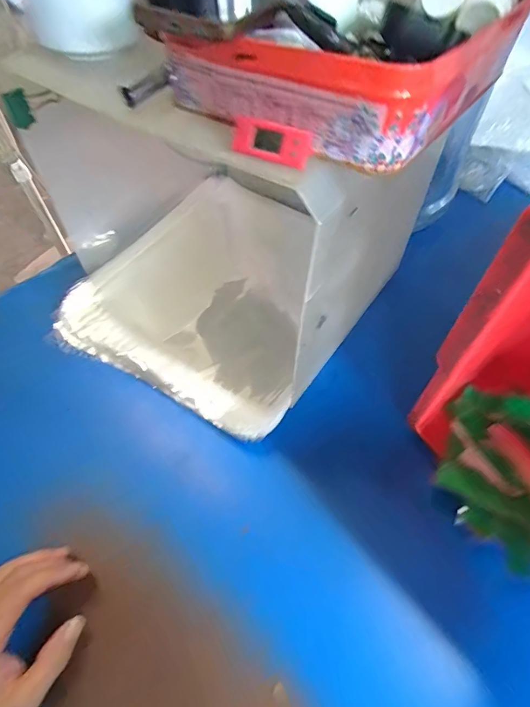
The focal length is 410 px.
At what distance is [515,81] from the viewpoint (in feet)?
2.067

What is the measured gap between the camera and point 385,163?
252 mm

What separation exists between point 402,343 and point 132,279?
0.377 m

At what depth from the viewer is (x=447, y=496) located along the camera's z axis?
39.9 centimetres

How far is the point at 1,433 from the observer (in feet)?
1.895

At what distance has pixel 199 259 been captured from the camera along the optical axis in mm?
652

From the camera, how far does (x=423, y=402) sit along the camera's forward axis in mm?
404

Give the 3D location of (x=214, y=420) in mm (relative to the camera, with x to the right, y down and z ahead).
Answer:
(-56, 73, 447)

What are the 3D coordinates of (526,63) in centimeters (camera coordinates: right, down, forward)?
(39.0, -43.5, 61.4)

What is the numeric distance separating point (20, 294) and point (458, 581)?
25.43 inches

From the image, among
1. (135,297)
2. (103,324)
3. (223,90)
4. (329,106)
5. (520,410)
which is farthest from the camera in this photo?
(135,297)

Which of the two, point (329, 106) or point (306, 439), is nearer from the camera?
point (329, 106)

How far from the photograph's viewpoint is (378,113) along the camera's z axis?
23.1cm

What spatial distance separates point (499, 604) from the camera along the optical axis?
1.150 feet

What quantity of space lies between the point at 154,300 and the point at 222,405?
9.66 inches

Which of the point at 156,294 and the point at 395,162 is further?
the point at 156,294

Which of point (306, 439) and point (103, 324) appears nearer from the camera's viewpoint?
point (306, 439)

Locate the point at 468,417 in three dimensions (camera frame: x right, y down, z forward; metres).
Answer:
(0.225, 0.070, 0.455)

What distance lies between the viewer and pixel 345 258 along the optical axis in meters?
0.354

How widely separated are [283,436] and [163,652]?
0.743 feet

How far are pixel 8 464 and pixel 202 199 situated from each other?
49.2cm

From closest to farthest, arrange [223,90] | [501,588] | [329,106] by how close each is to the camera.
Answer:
[329,106]
[223,90]
[501,588]
